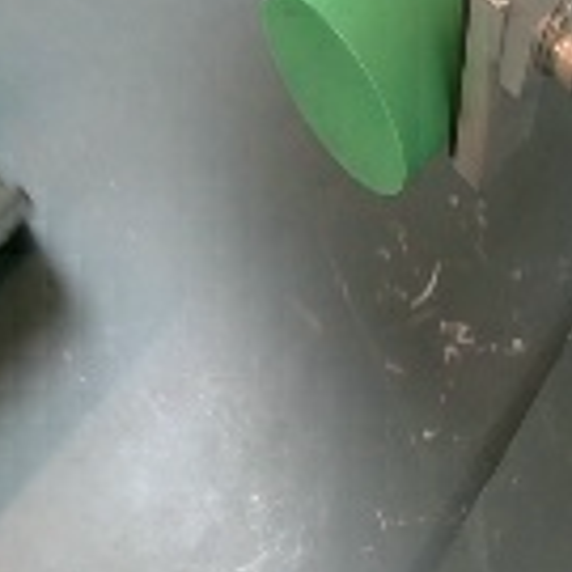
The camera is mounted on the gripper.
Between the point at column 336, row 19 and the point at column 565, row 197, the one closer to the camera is the point at column 336, row 19.
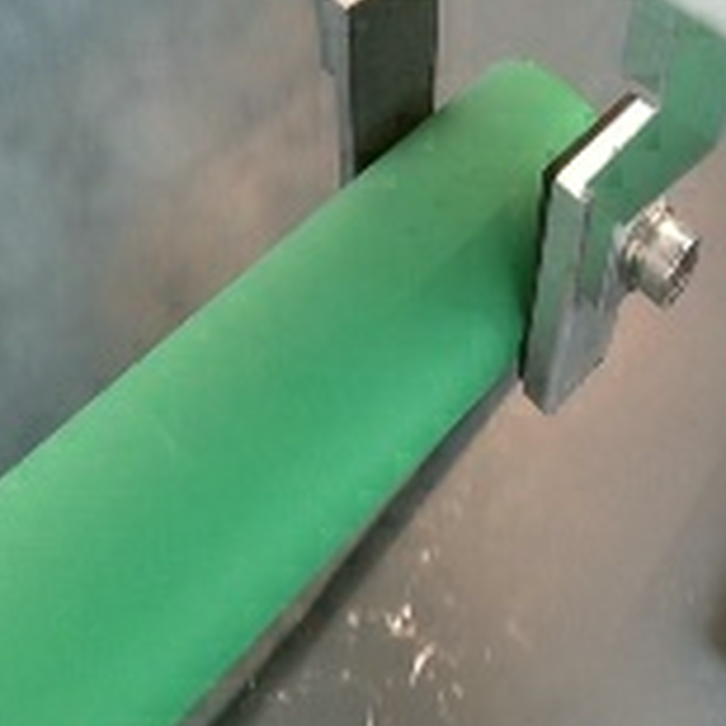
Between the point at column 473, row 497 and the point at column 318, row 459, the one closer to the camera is the point at column 318, row 459.
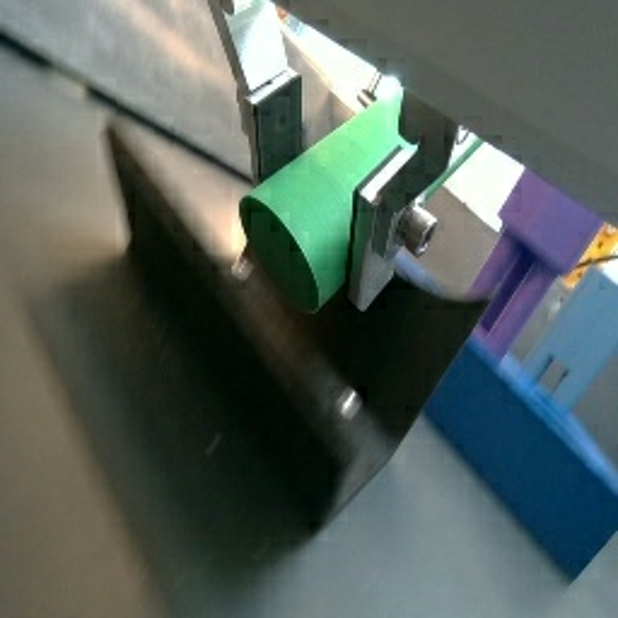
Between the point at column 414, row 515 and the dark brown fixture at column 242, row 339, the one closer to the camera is the dark brown fixture at column 242, row 339.
